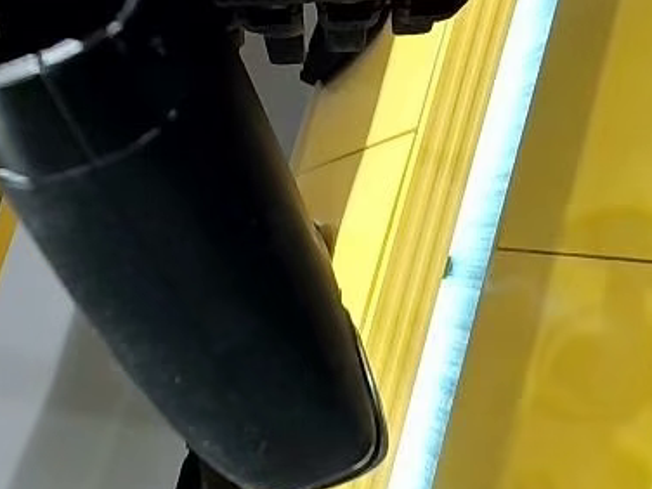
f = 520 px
When the spot at pixel x=559, y=337 and the spot at pixel x=162, y=318 are compared by distance to the camera, the closer is the spot at pixel x=162, y=318.
When the spot at pixel x=618, y=425 and the spot at pixel x=332, y=297 are compared by distance to the camera, the closer is the spot at pixel x=332, y=297.
When the spot at pixel x=228, y=467 and the spot at pixel x=108, y=254 are compared by distance to the camera, the closer is the spot at pixel x=108, y=254.
The distance from the spot at pixel x=337, y=439 to the spot at pixel x=332, y=297 is 1.0 inches.
In this image, the depth of the spot at pixel x=337, y=439 is roughly 3.5 inches.
The direct distance between the spot at pixel x=618, y=425 and the spot at pixel x=108, y=254 works out to 26.4 inches.
Straight-line distance, the spot at pixel x=228, y=467 to the spot at pixel x=559, y=337: 27.6 inches.
